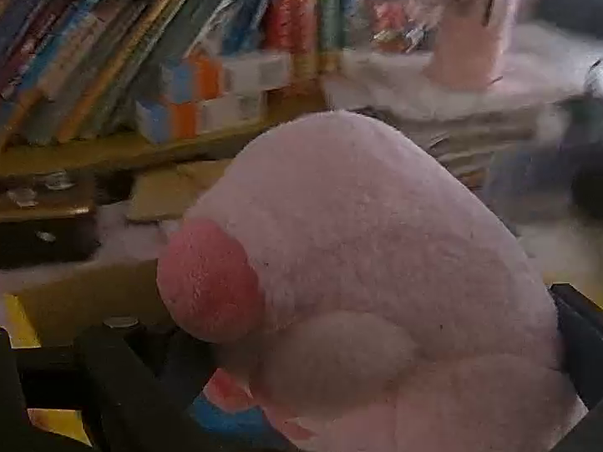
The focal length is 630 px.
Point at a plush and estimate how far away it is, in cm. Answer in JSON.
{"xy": [360, 300], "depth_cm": 10.7}
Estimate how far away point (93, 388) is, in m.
0.080
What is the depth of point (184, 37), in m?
0.714
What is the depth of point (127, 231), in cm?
56.8
